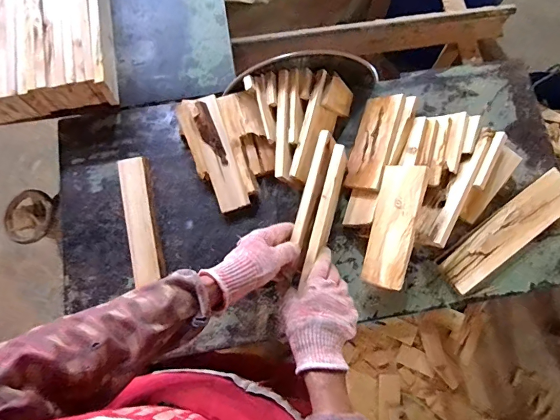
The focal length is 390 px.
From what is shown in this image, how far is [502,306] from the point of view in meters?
1.286

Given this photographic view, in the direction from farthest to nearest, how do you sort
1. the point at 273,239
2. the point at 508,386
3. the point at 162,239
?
the point at 508,386
the point at 162,239
the point at 273,239

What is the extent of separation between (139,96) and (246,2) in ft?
2.194

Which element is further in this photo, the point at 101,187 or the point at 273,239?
the point at 101,187

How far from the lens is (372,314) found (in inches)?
23.55

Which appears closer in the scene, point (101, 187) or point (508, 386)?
point (101, 187)

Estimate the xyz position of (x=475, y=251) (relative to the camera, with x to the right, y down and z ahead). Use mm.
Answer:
(315, 67, 606)

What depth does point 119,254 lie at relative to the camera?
24.64 inches

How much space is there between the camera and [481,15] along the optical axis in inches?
31.18

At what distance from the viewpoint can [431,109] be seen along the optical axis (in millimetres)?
684

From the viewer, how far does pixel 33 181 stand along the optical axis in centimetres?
160.6

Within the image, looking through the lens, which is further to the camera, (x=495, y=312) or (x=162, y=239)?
(x=495, y=312)

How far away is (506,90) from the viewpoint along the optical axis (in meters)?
0.688

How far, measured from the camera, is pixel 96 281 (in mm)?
620

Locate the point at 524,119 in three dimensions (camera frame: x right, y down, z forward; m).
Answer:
(0.437, -0.162, 0.675)

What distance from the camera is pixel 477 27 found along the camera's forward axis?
801mm

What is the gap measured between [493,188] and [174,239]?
0.524 m

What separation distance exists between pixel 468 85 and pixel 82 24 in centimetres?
66.3

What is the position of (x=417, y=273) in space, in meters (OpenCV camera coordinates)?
(0.222, 0.103, 0.614)

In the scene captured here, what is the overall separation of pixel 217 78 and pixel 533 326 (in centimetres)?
130.4

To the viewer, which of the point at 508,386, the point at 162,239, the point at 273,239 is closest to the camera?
the point at 273,239

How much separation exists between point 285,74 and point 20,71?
1.359ft

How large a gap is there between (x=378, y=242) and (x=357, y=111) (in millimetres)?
252
